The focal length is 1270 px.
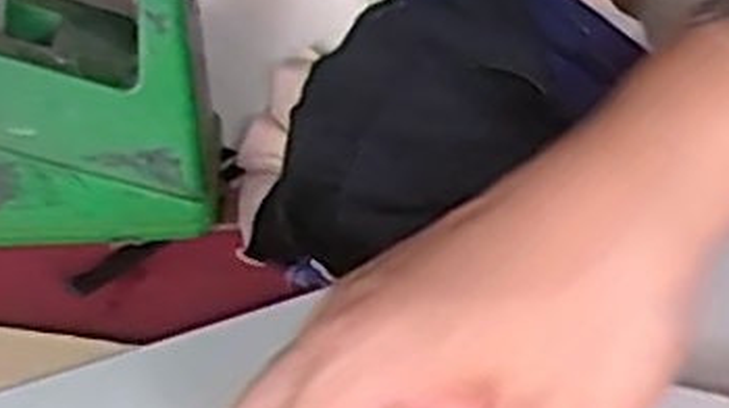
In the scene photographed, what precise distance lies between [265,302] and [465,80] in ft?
0.392

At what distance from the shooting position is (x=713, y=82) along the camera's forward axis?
0.939ft

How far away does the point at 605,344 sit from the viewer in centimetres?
26.8

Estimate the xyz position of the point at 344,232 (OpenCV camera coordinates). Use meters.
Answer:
(-0.007, 0.011, 0.470)

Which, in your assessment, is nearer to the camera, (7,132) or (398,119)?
(7,132)

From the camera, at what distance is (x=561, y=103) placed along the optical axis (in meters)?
0.487

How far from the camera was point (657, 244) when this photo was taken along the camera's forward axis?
0.892 ft

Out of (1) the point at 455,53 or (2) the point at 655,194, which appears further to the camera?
(1) the point at 455,53

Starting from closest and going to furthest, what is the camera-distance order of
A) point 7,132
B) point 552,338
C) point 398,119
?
point 552,338
point 7,132
point 398,119

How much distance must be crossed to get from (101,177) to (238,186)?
2.72 inches

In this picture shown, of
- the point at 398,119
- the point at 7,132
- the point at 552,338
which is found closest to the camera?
the point at 552,338

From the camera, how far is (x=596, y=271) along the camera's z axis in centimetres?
26.8

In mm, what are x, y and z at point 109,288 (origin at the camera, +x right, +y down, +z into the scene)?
(-90, 30, 444)

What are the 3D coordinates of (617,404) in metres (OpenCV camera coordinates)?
(0.054, 0.043, 0.270)

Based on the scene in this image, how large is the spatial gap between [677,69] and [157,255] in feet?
0.740

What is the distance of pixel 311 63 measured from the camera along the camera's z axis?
0.502 meters

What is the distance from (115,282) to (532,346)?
218 millimetres

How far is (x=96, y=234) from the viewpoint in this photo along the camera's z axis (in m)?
0.455

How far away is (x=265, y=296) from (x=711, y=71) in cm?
19.4

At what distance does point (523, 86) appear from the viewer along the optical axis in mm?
485

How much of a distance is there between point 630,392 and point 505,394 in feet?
0.087

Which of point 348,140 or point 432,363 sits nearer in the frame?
point 432,363

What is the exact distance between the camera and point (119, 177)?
1.457 ft
